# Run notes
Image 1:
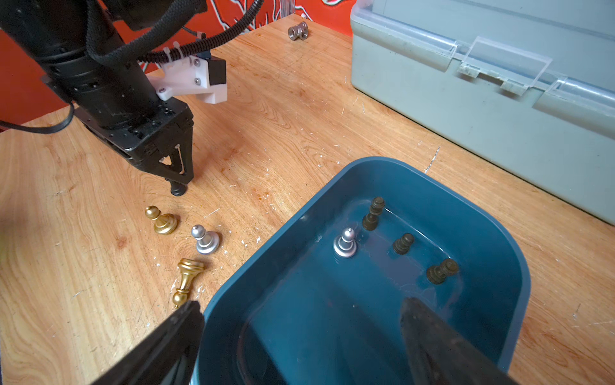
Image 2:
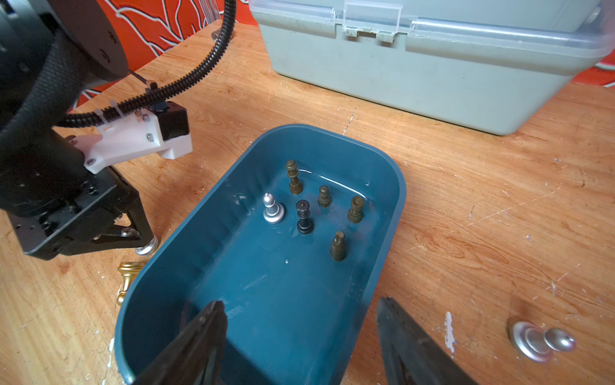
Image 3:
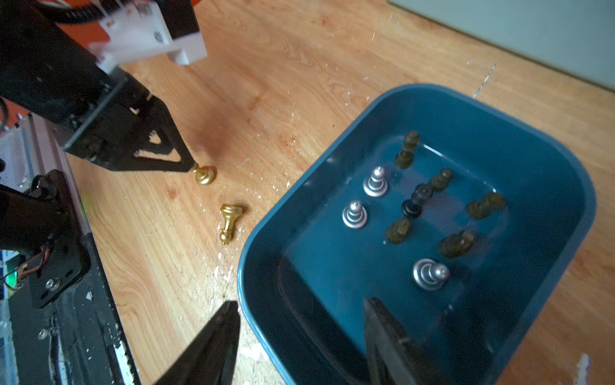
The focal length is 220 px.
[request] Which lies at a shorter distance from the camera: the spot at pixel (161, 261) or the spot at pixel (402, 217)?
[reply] The spot at pixel (402, 217)
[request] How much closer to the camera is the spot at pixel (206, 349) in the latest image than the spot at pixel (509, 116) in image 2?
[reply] 19.2 cm
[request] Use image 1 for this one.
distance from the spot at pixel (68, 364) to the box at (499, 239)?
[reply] 39.1 cm
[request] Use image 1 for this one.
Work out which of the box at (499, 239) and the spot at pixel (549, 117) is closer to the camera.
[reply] The box at (499, 239)
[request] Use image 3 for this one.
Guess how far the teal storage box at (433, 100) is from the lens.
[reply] 20.3 cm
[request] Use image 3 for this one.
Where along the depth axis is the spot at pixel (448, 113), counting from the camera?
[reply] 20.1 cm
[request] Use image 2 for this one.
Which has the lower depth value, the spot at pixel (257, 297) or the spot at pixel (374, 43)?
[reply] The spot at pixel (257, 297)
